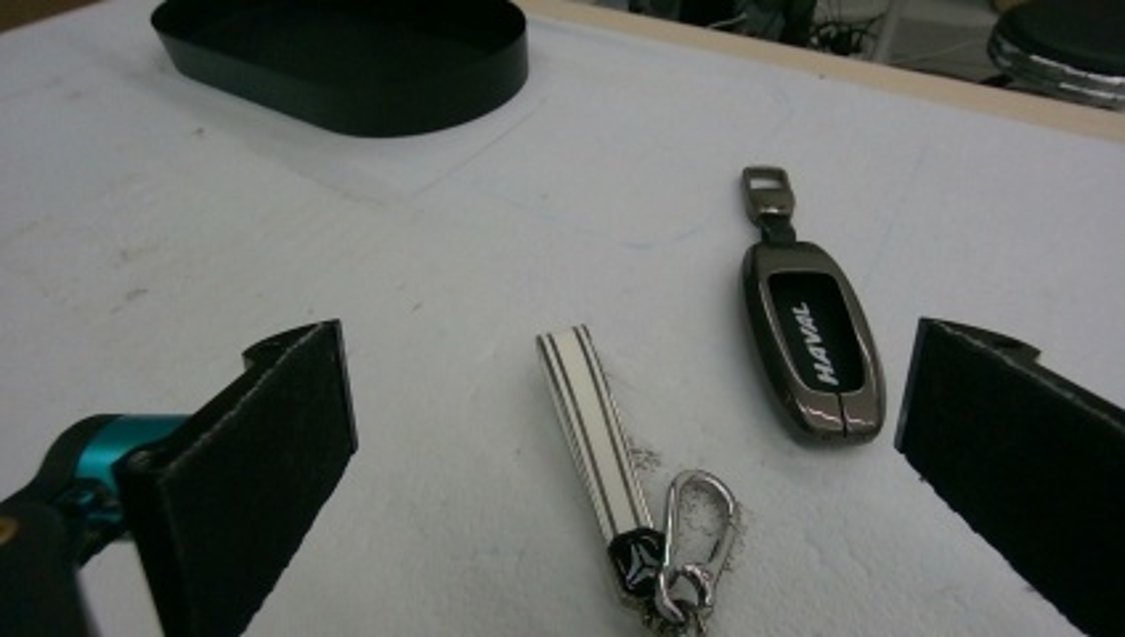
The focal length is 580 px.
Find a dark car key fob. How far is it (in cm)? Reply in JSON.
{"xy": [813, 338], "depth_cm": 19.8}
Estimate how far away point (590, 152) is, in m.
0.309
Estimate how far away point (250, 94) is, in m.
0.362
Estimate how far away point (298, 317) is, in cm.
23.4
